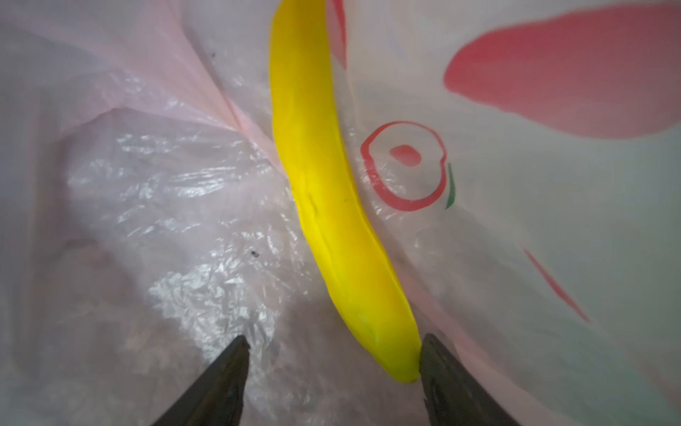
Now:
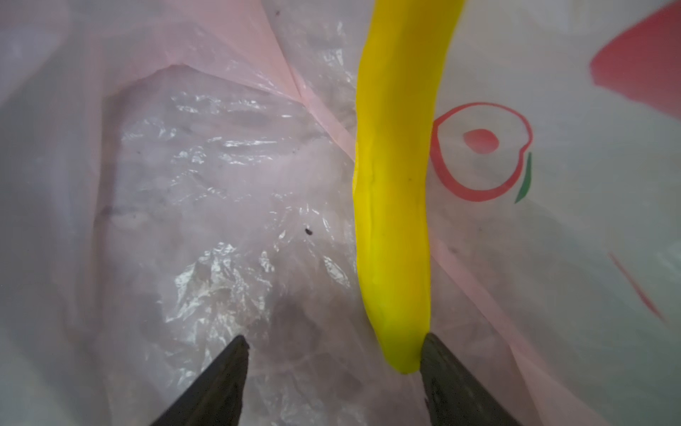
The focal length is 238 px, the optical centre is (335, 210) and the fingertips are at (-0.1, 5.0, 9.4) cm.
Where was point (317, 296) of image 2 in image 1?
[267, 314]
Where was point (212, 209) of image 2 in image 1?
[160, 241]
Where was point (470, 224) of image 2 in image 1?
[411, 233]
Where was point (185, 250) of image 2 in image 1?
[136, 283]
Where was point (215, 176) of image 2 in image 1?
[162, 210]
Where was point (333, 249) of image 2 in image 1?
[280, 268]
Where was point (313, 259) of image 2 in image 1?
[261, 279]
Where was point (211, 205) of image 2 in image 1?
[158, 237]
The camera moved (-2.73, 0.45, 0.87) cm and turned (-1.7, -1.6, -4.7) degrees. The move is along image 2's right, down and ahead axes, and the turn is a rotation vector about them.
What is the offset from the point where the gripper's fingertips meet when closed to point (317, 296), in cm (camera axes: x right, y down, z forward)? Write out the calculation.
In image 1: (267, 314)
Lens distortion: small
With the camera's turn undone = (267, 314) rotated by (1.7, 1.6, 4.7) degrees = (267, 299)
Disparity in x = 267 - 317 = -50 px
Pixels from centre = 267 - 335 = -68 px
Depth = (focal length · move right - pixels from centre · move ahead) / disparity = (238 · (-2.73) - (-68) · 0.87) / (-50) = (-649.74 - (-59.16)) / (-50) = -590.58 / (-50) = 11.8 cm
Right of the camera ≈ -0.9 cm
Down from the camera ≈ 4.0 cm
From the fingertips = (right, down, depth) - fingertips = (-0.9, 4.0, 11.8) - (-0.1, 5.0, 9.4) = (-0.8, -1.0, 2.4) cm
Between the fingers? no
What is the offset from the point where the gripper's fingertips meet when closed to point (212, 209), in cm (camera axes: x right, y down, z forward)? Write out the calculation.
In image 1: (160, 241)
Lens distortion: small
With the camera's turn undone = (160, 241) rotated by (1.7, 1.6, 4.7) degrees = (169, 219)
Disparity in x = 169 - 212 = -43 px
Pixels from centre = 169 - 335 = -166 px
Depth = (focal length · move right - pixels from centre · move ahead) / disparity = (238 · (-2.73) - (-166) · 0.87) / (-43) = (-649.74 - (-144.42)) / (-43) = -505.32 / (-43) = 11.8 cm
Right of the camera = (x - centre x) · depth / focal length = (212 - 335) · 11.8 / 238 = -6.1 cm
Down from the camera = (y - centre y) · depth / focal length = (209 - 210) · 11.8 / 238 = 0.0 cm
From the fingertips = (right, down, depth) - fingertips = (-6.1, 0.0, 11.8) - (-0.1, 5.0, 9.4) = (-6.0, -5.0, 2.4) cm
Between the fingers? no
